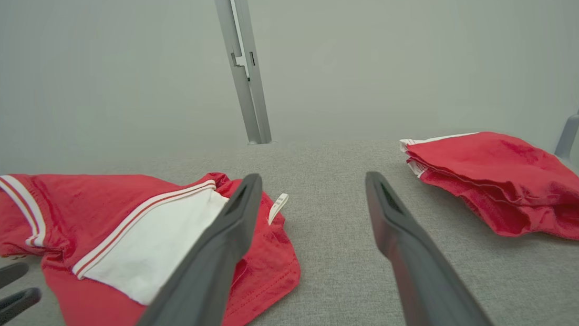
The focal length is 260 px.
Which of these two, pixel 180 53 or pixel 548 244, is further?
pixel 180 53

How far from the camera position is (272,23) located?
2.144 ft

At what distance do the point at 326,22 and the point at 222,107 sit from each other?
1.237ft

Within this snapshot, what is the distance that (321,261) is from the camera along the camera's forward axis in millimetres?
235

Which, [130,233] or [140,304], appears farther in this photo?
[130,233]

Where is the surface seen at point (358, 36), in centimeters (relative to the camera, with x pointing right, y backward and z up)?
(17.6, -65.0, 32.6)

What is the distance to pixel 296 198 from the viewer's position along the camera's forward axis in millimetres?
315

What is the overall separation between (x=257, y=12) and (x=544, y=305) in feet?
2.380

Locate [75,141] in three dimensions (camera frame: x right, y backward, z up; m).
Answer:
(-0.716, -0.881, 0.071)

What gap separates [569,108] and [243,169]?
96.4cm

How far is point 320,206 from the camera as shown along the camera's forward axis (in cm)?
29.7

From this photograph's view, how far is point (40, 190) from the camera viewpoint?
0.969ft

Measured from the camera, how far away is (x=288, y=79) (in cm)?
71.8

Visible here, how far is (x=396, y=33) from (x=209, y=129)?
600mm

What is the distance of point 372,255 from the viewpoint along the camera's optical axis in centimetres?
23.3

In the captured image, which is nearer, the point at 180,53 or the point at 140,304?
the point at 140,304

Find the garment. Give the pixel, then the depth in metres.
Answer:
(273,254), 0.220 metres

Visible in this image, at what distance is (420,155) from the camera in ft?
0.959
